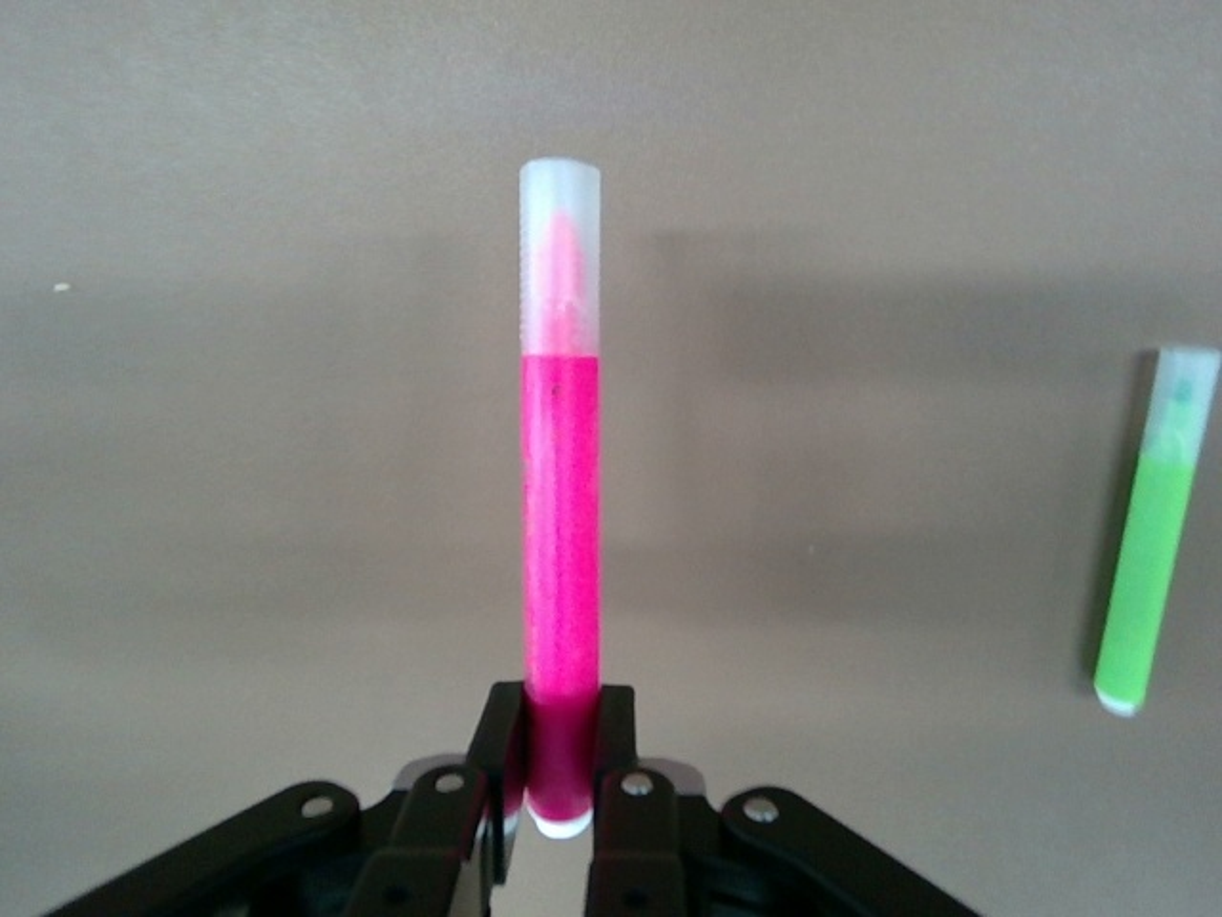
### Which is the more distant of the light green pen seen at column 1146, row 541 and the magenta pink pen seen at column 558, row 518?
The light green pen

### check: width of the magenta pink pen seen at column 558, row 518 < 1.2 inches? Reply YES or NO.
YES

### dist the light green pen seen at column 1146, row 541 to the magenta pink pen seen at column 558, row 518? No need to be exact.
Approximately 9 inches

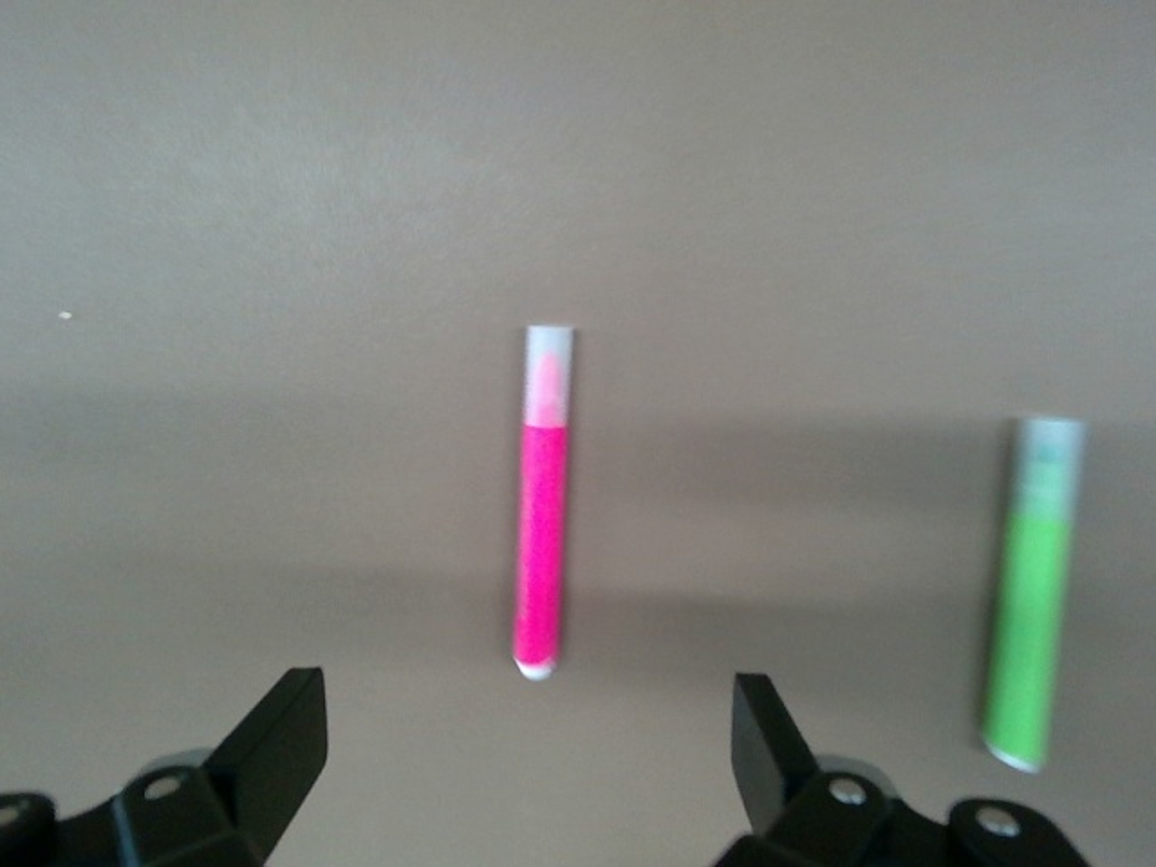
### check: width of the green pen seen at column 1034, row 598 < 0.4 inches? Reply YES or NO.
NO

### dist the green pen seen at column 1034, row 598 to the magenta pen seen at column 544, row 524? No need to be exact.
Approximately 7 inches

